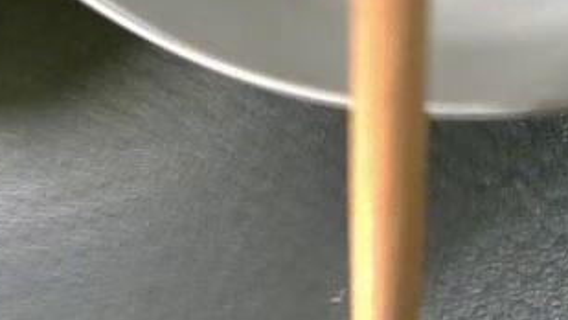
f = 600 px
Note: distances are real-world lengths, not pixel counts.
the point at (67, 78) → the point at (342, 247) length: 64 millimetres
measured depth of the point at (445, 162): 102 millimetres
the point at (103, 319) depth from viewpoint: 144 millimetres
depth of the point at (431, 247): 107 millimetres
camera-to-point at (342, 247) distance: 114 millimetres
